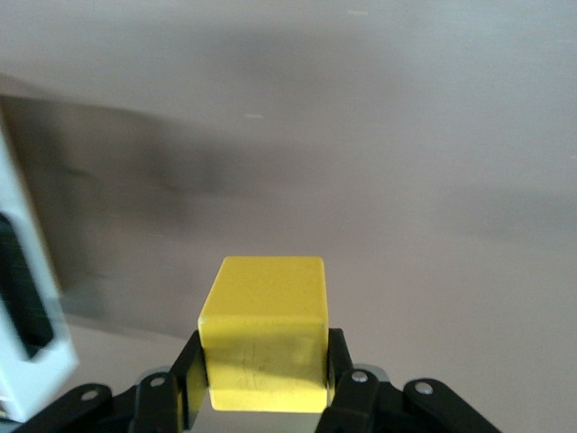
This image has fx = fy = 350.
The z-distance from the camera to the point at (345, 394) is 10.5 cm.
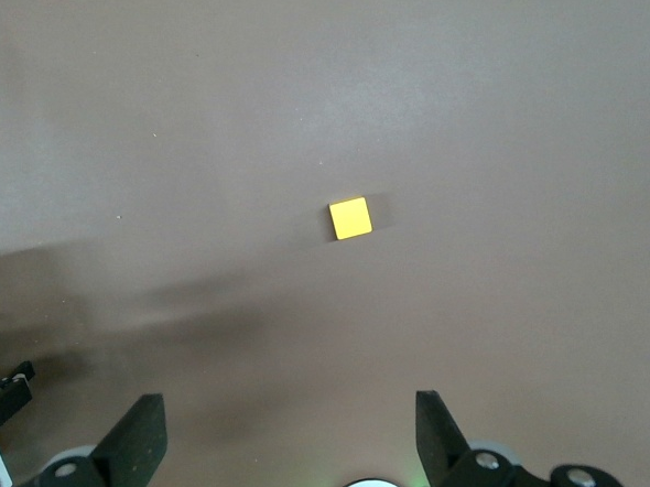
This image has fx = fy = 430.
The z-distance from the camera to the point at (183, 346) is 67.8 cm.
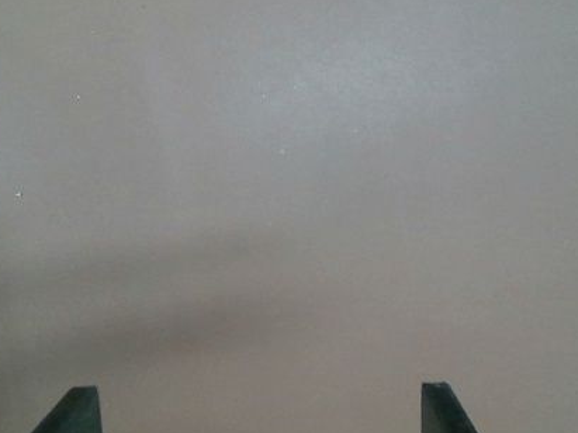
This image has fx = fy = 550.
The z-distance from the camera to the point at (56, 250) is 65.5 cm.
